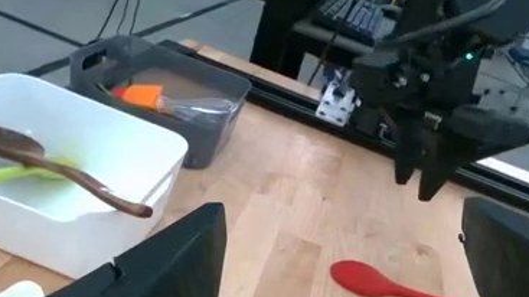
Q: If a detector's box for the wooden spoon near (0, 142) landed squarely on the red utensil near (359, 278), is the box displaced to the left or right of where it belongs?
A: Right.
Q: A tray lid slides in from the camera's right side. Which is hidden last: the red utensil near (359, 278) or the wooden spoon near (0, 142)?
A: The wooden spoon.
